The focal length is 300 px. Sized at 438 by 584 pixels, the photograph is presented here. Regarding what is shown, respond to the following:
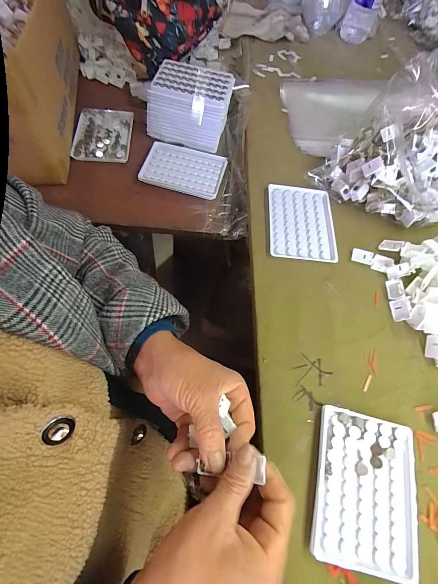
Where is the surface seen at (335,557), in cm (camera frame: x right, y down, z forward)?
(10.3, 23.5, 27.1)

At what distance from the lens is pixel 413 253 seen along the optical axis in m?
0.406

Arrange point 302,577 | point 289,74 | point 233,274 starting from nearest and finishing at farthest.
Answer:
point 302,577, point 289,74, point 233,274

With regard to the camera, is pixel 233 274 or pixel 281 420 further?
pixel 233 274

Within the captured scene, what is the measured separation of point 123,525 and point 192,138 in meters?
0.554

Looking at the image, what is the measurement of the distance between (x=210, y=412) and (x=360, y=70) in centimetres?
82.2

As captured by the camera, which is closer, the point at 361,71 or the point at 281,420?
the point at 281,420

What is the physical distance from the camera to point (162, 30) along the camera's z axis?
54.9 cm

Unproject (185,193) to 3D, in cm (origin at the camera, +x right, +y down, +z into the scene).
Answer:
(-5.5, -16.3, 49.7)

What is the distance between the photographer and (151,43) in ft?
1.807

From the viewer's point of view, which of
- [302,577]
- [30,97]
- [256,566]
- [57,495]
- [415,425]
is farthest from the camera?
[30,97]

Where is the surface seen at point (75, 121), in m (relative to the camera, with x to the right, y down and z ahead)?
(-0.253, -0.303, 0.535)

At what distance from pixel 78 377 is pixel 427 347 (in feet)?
1.275

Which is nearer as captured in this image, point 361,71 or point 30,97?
point 30,97

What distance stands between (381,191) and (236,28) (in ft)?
1.779

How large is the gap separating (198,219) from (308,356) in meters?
0.264

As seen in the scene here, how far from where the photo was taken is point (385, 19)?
0.716 metres

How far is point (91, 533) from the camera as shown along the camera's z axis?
0.224 meters

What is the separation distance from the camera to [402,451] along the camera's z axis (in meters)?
0.310

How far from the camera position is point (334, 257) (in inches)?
16.36

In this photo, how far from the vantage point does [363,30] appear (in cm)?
68.5

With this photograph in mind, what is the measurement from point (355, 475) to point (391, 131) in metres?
0.449

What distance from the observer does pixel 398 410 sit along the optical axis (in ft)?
1.120
